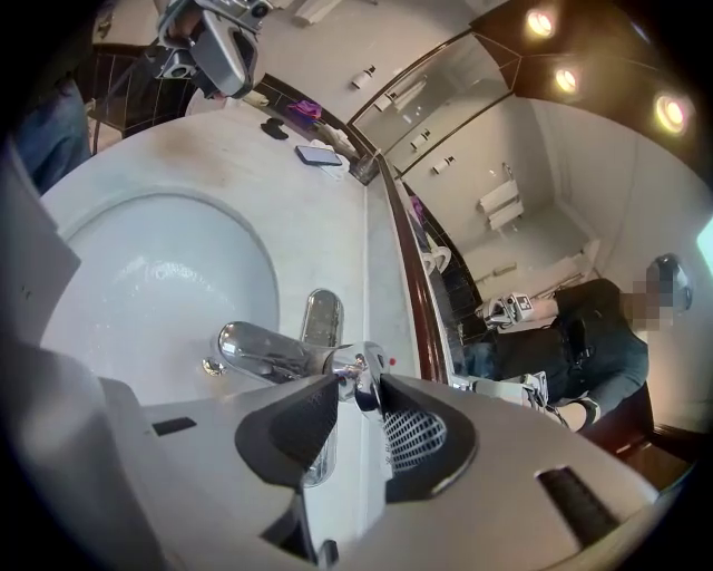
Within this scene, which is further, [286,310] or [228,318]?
[286,310]

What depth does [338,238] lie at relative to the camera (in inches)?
14.69

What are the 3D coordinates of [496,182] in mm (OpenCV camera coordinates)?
(1048, -843, 933)

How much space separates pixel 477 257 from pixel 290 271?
1.794 meters

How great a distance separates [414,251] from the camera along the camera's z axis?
0.294m

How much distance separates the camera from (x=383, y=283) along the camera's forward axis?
1.048 ft

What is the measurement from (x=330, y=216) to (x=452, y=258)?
153.9cm

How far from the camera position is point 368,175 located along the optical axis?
66.3 centimetres

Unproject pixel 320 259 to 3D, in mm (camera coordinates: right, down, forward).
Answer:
(-76, -61, 306)

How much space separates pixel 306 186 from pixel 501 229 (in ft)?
5.676

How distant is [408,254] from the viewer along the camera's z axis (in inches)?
11.71

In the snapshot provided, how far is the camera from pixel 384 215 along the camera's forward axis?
43.2cm

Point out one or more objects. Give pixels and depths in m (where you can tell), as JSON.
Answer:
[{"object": "sink", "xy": [146, 279]}, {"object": "spout", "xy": [260, 350], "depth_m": 0.103}, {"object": "faucet handle", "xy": [360, 365]}]

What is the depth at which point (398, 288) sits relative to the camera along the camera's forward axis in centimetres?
28.3

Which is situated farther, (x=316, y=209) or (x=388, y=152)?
(x=388, y=152)

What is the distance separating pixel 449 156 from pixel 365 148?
25.39 inches

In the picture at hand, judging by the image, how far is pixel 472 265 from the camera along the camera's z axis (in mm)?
1477
